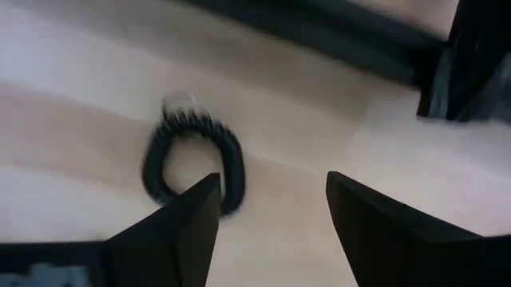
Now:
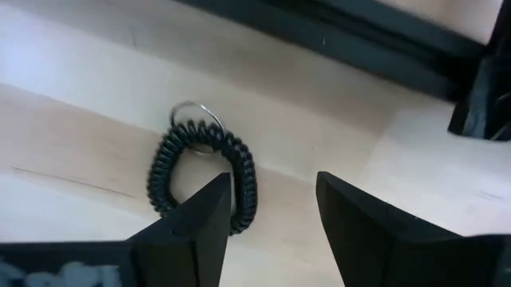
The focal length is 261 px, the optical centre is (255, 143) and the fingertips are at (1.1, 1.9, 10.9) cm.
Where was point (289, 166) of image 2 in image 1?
[274, 152]
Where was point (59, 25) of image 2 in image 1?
[57, 25]
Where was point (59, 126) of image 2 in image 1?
[58, 119]
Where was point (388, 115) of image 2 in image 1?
[364, 104]
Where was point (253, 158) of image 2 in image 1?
[241, 146]
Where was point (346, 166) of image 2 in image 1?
[326, 152]
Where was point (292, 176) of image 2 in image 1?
[278, 162]
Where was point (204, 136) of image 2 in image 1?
[195, 126]
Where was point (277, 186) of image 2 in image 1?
[265, 171]
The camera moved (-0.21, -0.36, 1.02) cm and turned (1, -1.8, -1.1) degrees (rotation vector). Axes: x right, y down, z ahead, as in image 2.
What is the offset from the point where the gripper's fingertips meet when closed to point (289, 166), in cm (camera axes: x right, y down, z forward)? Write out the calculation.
In image 1: (274, 152)
Lens distortion: small
Without the rotation = (274, 152) rotated by (-1, 1.8, 1.1) degrees = (282, 157)
Shift in y = 157 - 166 = -9 px, too small to triangulate
Depth ≈ 12.2 cm
Right of the camera = (x - centre x) * depth / focal length = (289 - 255) * 12.2 / 261 = 1.6 cm
Down from the camera = (y - centre y) * depth / focal length = (166 - 143) * 12.2 / 261 = 1.1 cm
From the fingertips = (right, down, depth) - fingertips = (1.6, 1.1, 12.2) - (1.1, 1.9, 10.9) = (0.5, -0.8, 1.3) cm
If I closed now, would that point be between the fingertips? maybe
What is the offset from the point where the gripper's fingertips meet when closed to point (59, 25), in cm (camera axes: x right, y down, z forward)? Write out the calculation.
In image 1: (57, 25)
Lens distortion: small
Without the rotation = (57, 25) rotated by (-1, 1.8, 1.1) degrees = (73, 29)
Shift in x = 73 - 59 = 14 px
Pixels from centre = 73 - 255 = -182 px
Depth = (focal length * move right - pixels from centre * move ahead) / shift = (261 * (-0.21) - (-182) * 1.02) / 14 = (-54.81 - (-185.64)) / 14 = 130.83 / 14 = 9.3 cm
Right of the camera = (x - centre x) * depth / focal length = (59 - 255) * 9.3 / 261 = -7.0 cm
Down from the camera = (y - centre y) * depth / focal length = (25 - 143) * 9.3 / 261 = -4.2 cm
From the fingertips = (right, down, depth) - fingertips = (-7.0, -4.2, 9.3) - (1.1, 1.9, 10.9) = (-8.1, -6.1, -1.6) cm
If I closed now, would that point be between the fingertips? no
